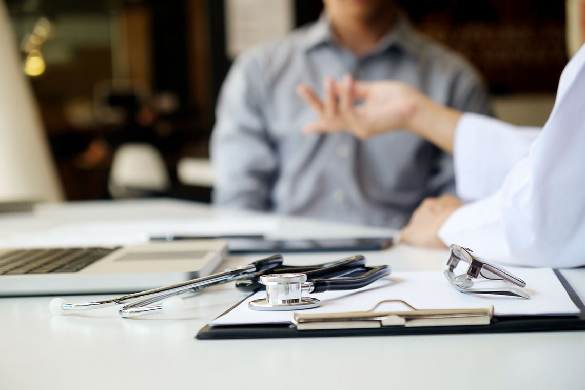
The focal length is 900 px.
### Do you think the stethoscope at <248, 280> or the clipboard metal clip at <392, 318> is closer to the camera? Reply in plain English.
Measured from the camera, the closer of the stethoscope at <248, 280> and the clipboard metal clip at <392, 318> is the clipboard metal clip.

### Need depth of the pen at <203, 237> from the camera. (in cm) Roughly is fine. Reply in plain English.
The distance between the lens and the pen at <203, 237> is 85 cm.

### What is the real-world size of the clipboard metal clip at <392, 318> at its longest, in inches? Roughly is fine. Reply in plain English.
The estimated length of the clipboard metal clip at <392, 318> is 5 in.

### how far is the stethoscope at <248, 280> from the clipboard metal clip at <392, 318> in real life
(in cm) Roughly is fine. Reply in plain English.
A string stretched from the clipboard metal clip at <392, 318> to the stethoscope at <248, 280> would measure 13 cm.

